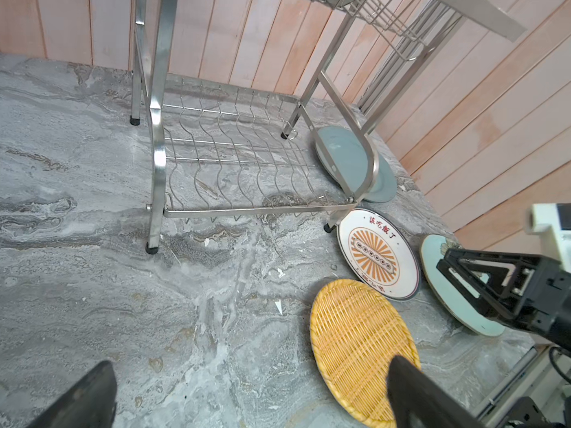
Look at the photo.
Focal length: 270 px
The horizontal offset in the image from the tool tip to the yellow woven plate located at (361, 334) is 6 in to the right.
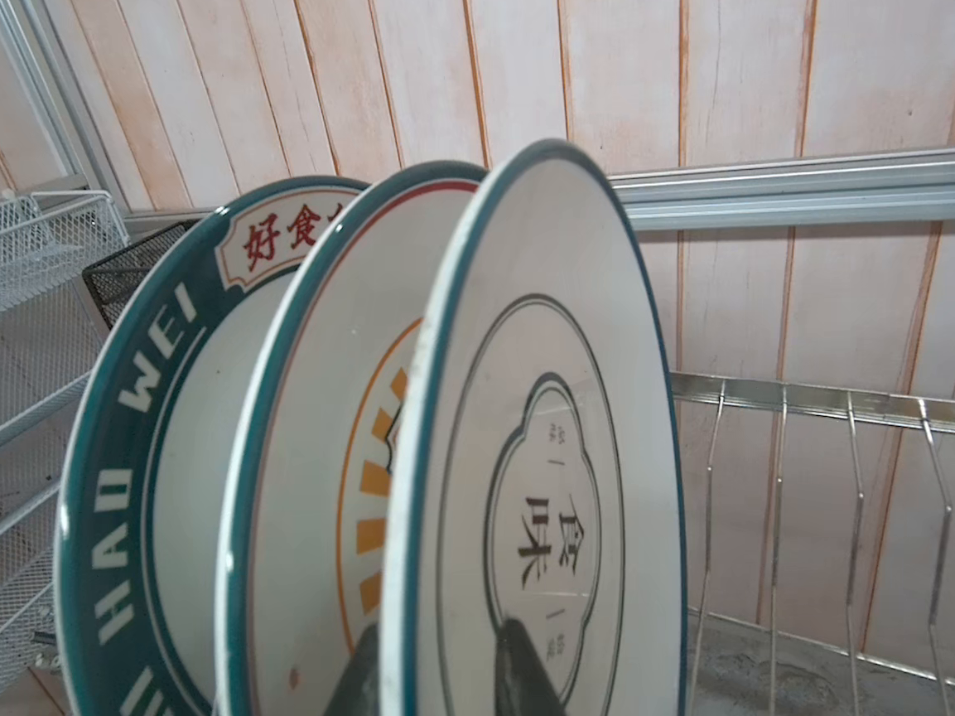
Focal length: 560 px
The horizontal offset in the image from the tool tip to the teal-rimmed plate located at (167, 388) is 3 in to the left.
